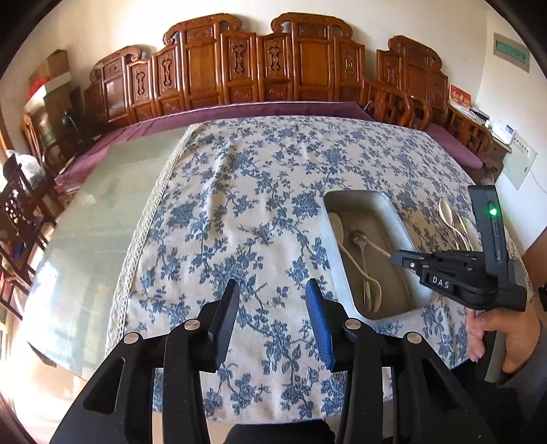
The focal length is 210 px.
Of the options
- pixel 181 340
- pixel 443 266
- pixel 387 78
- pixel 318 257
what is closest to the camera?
pixel 181 340

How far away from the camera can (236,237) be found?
1.098ft

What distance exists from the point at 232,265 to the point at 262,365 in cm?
14.8

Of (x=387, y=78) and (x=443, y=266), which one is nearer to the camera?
(x=443, y=266)

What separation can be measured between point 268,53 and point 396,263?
1.356 meters

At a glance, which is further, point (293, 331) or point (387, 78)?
point (387, 78)

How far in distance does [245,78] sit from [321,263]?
126.9 cm

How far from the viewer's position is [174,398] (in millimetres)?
40

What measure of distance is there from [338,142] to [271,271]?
438mm

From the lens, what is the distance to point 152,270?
295 millimetres

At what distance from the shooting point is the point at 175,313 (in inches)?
9.96

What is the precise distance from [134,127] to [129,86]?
1.186 ft

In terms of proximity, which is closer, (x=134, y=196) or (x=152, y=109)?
(x=134, y=196)

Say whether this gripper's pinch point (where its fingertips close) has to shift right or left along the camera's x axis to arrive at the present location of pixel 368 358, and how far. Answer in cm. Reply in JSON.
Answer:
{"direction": "right", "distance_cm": 3.2}

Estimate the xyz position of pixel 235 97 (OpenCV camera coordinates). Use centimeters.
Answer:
(-23.7, -85.3, 111.8)

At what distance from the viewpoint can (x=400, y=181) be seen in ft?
1.426

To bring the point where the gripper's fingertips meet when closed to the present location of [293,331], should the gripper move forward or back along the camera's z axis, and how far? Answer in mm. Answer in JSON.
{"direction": "forward", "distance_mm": 111}

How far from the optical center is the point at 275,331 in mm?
243

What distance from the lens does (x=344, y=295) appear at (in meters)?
0.237

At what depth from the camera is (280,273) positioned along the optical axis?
0.970ft

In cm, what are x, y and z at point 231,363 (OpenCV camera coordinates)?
(-5.0, 15.9, 21.6)

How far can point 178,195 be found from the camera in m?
0.406

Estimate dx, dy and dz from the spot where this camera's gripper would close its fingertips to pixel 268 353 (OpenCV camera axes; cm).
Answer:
(-0.6, 11.2, 9.4)

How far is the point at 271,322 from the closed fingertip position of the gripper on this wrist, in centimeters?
14.3

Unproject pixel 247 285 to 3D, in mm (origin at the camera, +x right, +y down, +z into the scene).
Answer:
(-36, 73, 284)

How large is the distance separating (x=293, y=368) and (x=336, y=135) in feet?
1.984

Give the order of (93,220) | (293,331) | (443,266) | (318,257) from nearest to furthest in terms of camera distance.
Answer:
(443,266)
(293,331)
(318,257)
(93,220)
